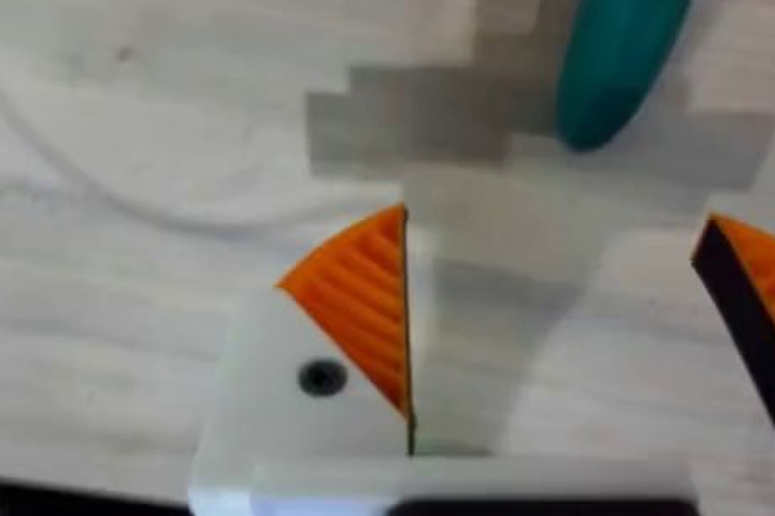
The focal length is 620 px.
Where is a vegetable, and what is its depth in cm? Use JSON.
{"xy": [628, 34], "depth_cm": 20.3}
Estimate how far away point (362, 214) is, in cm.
26.7
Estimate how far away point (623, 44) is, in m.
0.204
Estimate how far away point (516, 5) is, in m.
0.226
